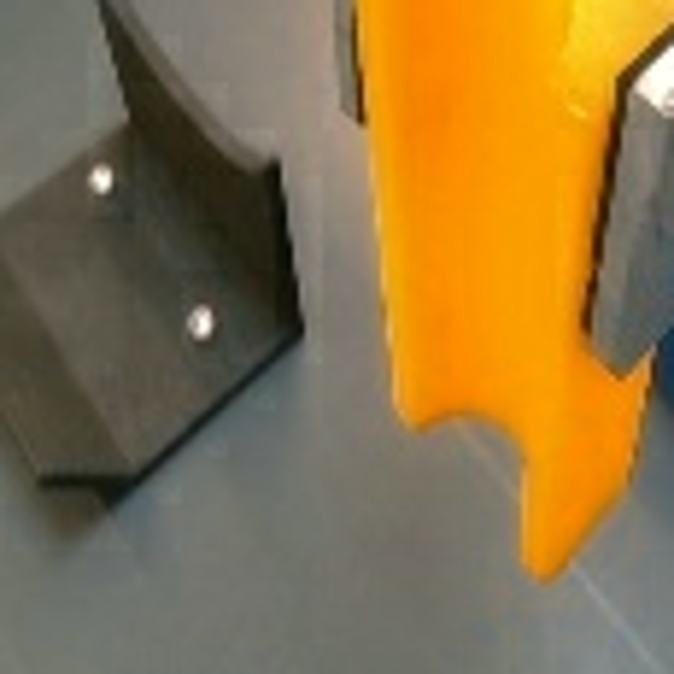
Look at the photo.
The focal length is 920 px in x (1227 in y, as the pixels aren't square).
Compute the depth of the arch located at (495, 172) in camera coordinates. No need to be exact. 15 cm
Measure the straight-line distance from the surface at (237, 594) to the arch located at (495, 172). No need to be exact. 20 cm
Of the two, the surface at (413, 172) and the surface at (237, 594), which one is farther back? The surface at (237, 594)
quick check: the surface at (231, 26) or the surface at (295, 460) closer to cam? The surface at (295, 460)
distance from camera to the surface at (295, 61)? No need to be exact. 44 cm
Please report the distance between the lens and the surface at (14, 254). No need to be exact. 39 cm
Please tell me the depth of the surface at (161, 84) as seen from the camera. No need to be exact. 36 cm
